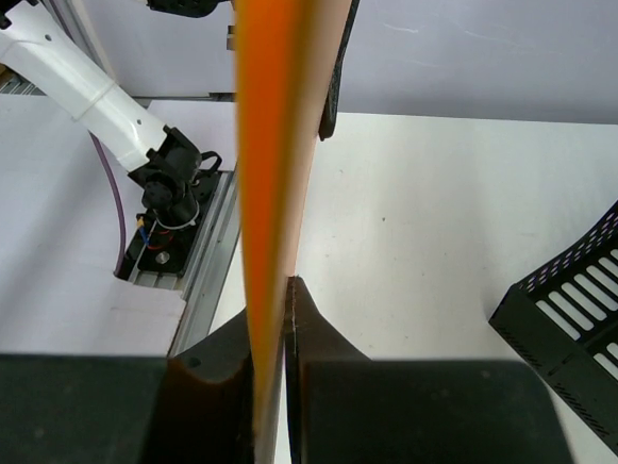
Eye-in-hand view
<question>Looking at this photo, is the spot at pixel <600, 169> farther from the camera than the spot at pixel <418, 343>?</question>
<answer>yes</answer>
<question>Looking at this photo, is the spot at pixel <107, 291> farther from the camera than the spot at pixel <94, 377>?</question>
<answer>yes</answer>
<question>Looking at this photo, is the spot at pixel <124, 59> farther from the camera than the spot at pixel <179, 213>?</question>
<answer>yes</answer>
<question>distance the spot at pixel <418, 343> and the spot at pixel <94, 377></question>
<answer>50.8 cm</answer>
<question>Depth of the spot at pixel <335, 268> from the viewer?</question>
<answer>57.5 cm</answer>
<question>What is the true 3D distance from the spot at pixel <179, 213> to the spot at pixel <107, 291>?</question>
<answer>14.6 cm</answer>
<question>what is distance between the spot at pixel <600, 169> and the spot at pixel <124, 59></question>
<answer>84.9 cm</answer>
